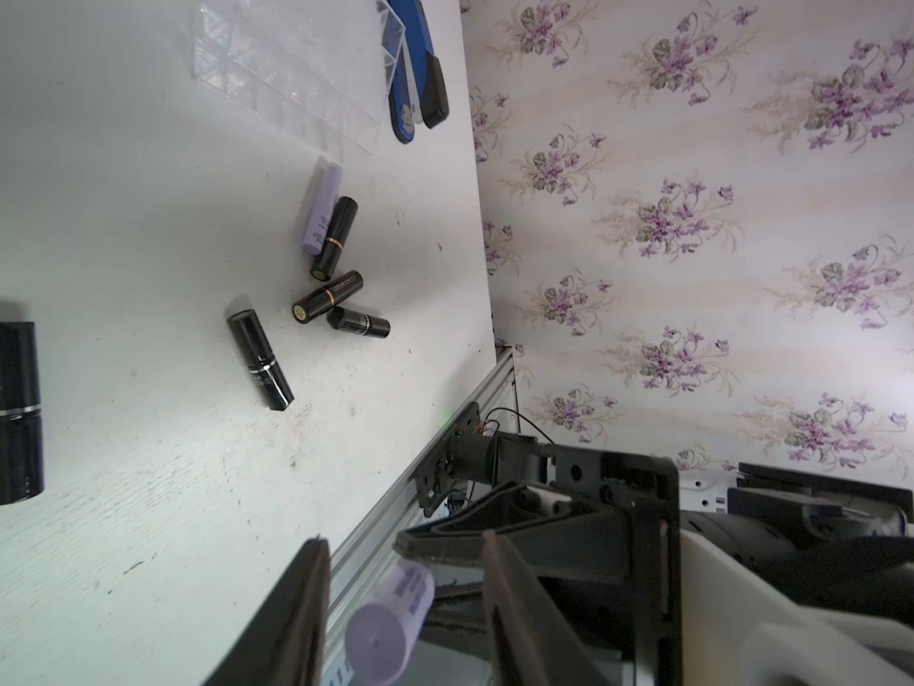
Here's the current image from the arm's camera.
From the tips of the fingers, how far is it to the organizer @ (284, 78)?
It measures 351 mm.
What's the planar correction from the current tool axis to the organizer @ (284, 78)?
You'd move 103 mm left and 124 mm up.
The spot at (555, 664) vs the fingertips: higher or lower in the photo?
The spot at (555, 664) is lower in the photo.
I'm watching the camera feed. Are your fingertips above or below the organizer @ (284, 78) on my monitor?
In the photo, the fingertips are below the organizer @ (284, 78).
